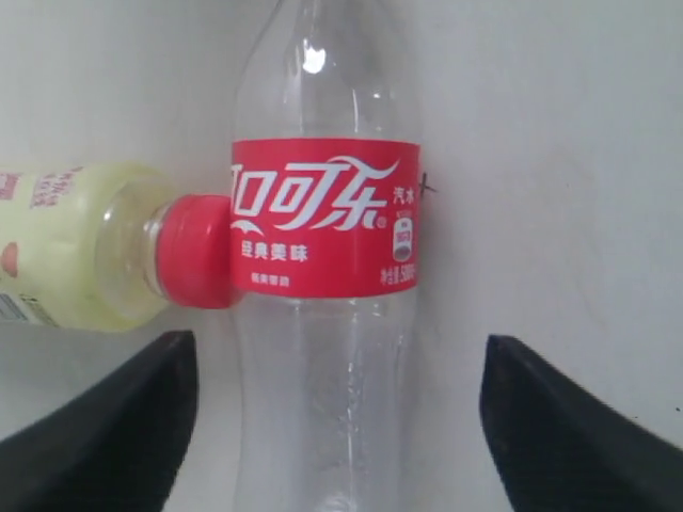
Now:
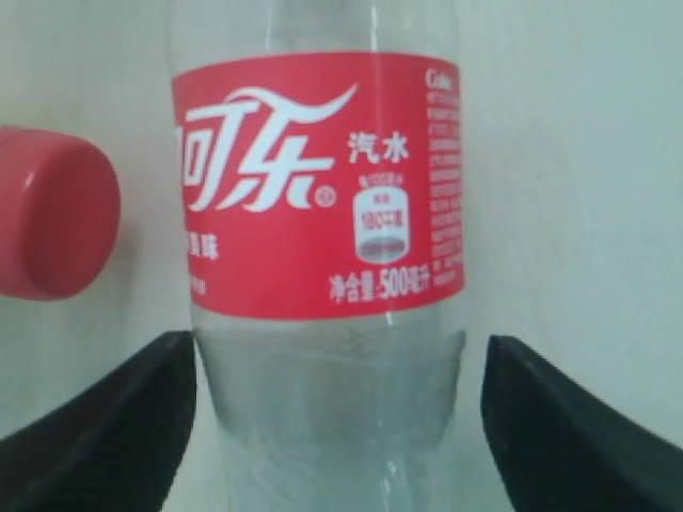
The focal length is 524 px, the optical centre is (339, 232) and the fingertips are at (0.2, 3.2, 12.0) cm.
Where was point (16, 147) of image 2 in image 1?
[198, 209]
